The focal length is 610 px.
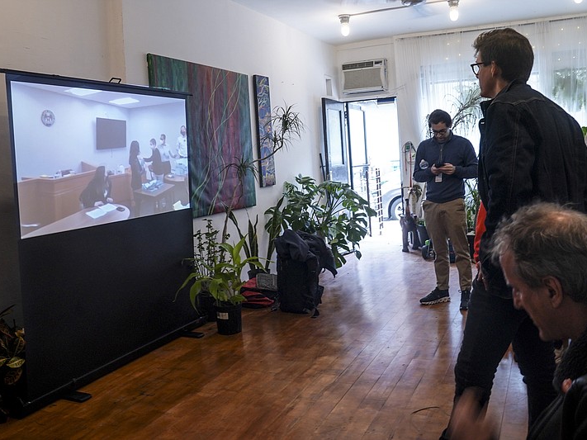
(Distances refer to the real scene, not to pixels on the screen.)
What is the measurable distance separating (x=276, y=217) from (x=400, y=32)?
342 centimetres

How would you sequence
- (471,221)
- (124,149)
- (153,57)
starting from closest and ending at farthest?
(124,149) → (153,57) → (471,221)

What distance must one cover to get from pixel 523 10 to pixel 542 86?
1.01 meters

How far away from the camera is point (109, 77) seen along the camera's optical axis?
4.26 m

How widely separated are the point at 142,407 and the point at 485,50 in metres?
2.40

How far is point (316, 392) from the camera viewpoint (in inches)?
129

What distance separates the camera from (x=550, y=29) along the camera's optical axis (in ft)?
24.4

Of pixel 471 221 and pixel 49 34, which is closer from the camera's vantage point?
pixel 49 34

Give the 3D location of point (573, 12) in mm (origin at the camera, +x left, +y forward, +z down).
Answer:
(-3356, 7287, -2485)

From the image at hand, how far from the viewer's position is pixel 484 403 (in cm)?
193

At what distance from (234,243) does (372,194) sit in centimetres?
424

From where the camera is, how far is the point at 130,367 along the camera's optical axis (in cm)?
380

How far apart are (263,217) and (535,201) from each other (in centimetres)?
439

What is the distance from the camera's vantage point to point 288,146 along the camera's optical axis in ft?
22.6

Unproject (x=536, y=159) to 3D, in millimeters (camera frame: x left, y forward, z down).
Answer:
(-802, 2007, -199)

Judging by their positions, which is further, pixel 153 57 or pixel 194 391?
pixel 153 57

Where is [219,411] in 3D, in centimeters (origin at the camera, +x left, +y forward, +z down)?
(38, 310, 98)

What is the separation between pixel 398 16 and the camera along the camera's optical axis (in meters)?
6.88

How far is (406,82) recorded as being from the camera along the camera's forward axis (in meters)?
8.10

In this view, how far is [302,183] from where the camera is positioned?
268 inches

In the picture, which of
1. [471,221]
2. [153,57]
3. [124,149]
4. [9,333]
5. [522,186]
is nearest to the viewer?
[522,186]

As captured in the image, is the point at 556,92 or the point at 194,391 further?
the point at 556,92

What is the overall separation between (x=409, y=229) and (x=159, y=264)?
4.18 m
